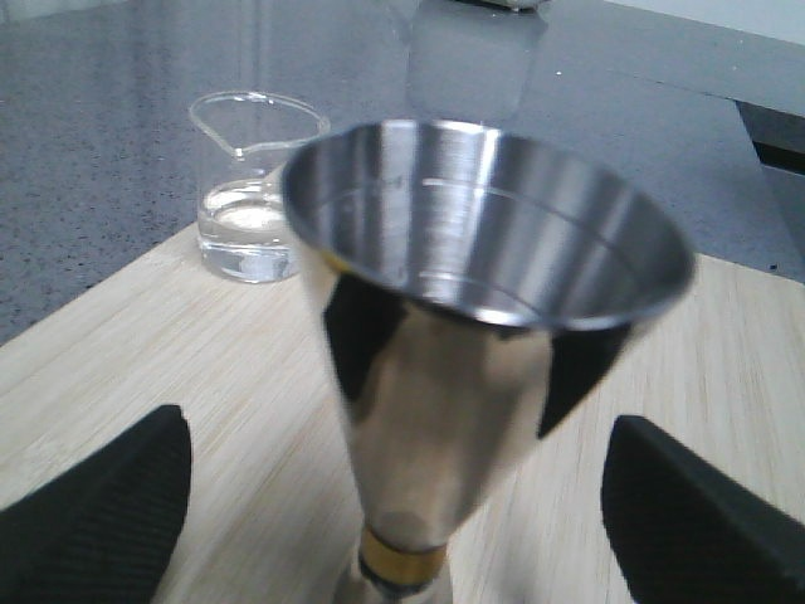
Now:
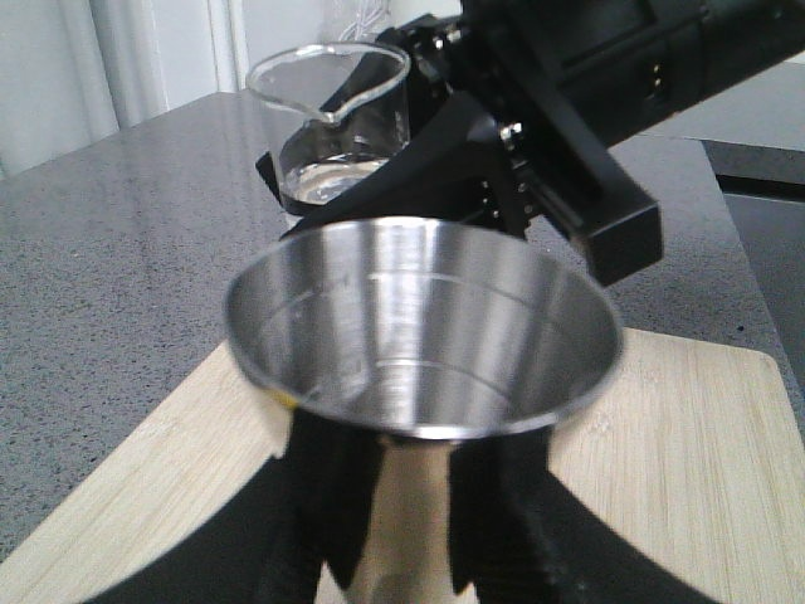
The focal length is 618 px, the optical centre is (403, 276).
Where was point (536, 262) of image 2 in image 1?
moved
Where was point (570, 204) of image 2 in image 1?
moved
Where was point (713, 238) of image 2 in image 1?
[746, 186]
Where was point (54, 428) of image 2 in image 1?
[47, 252]
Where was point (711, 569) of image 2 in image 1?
[753, 465]
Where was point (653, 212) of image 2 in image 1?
moved
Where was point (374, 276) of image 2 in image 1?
moved
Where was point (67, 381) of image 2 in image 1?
[63, 212]
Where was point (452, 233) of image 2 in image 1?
moved
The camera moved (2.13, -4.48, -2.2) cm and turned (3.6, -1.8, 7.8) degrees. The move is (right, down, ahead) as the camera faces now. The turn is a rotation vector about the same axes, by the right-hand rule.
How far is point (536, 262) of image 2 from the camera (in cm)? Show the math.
In image 1: it moved, so can't triangulate
Depth by eye ≈ 10.8 cm
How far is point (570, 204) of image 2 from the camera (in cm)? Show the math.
In image 1: it moved, so can't triangulate
Depth by eye ≈ 15.9 cm
